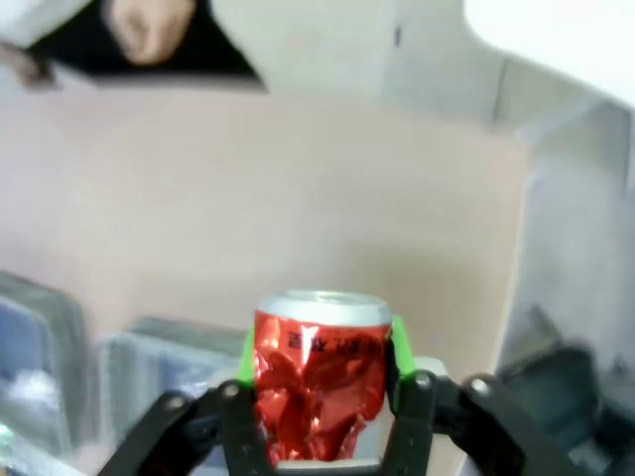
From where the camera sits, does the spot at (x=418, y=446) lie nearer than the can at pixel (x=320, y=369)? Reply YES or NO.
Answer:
YES
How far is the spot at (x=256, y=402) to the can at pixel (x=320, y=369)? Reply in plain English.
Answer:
The real-world distance between the spot at (x=256, y=402) and the can at pixel (x=320, y=369) is approximately 0.023m.
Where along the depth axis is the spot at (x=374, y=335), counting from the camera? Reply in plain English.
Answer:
The spot at (x=374, y=335) sits 0.115m from the camera.
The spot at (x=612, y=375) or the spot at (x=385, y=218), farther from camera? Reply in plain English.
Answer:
Between the spot at (x=612, y=375) and the spot at (x=385, y=218), the more distant from the lens is the spot at (x=612, y=375).
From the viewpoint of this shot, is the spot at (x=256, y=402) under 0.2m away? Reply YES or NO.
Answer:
YES
